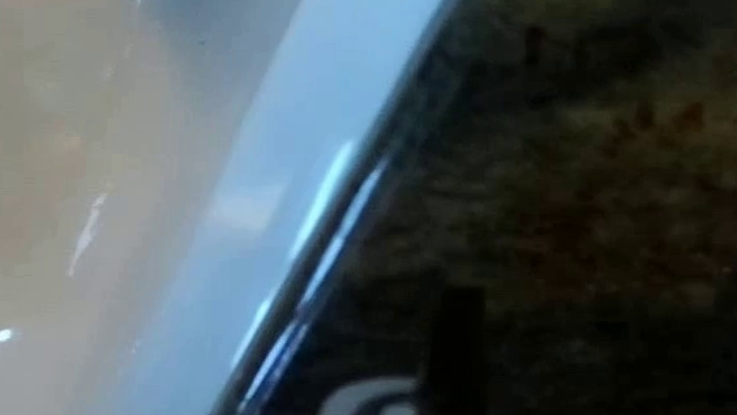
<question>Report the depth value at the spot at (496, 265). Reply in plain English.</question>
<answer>I'd estimate 16.6cm.</answer>
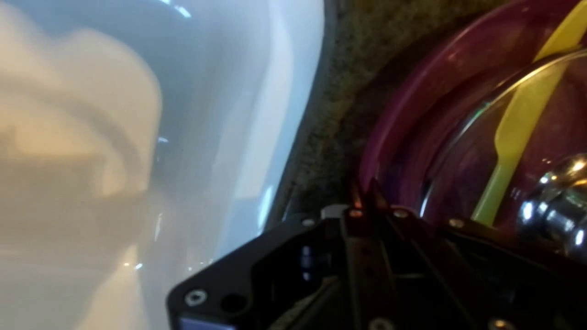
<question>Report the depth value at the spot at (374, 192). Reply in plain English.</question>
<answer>I'd estimate 14.9cm.</answer>
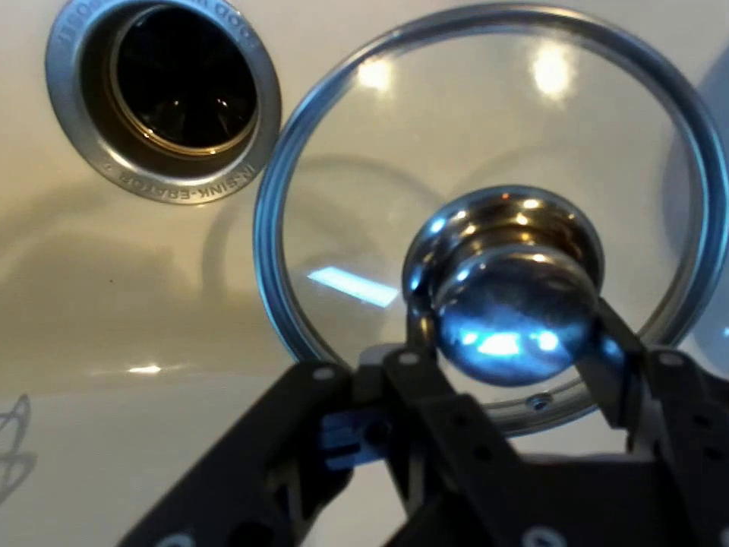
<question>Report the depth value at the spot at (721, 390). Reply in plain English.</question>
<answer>I'd estimate 11.7cm.</answer>
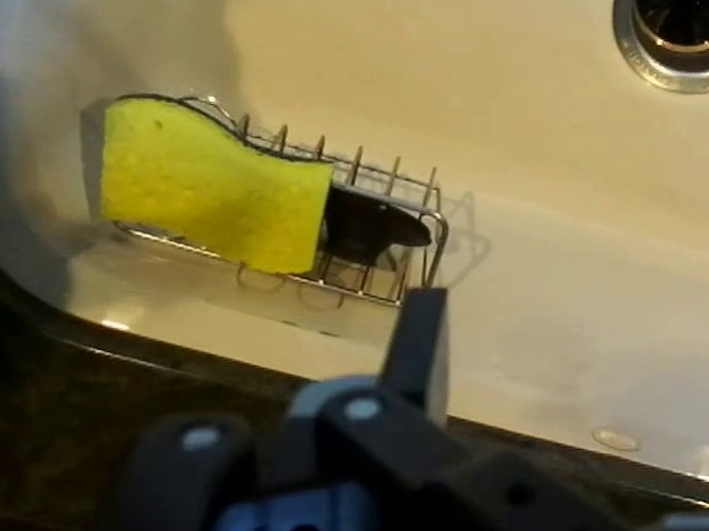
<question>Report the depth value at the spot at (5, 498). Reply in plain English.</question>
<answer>I'd estimate 51.4cm.</answer>
